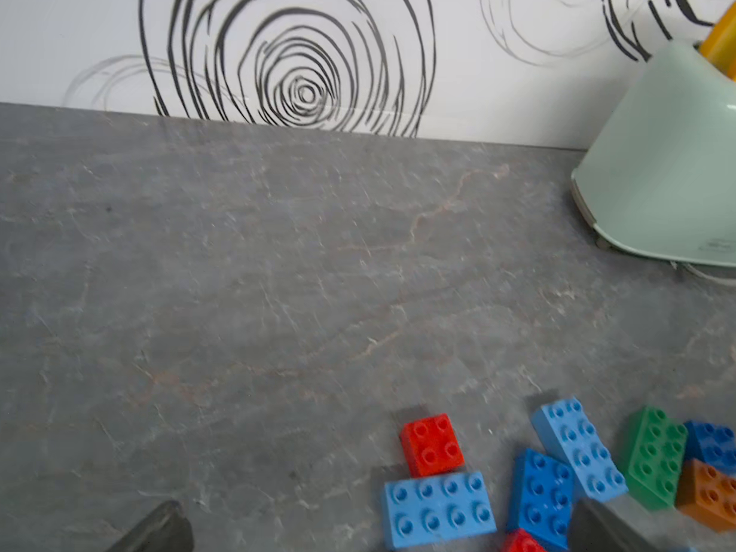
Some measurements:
- In the camera image, which way should you move to go from the green brick seen at (657, 437) toward the blue brick seen at (437, 509), right or left?
= left
- From the camera's spot, on which side of the blue brick seen at (437, 509) should I tell someone to look for the orange brick seen at (709, 499), right or left?
= right
- Moving sideways at a steady speed, the orange brick seen at (709, 499) would exit the picture quickest by heading which way, right or left?
= right
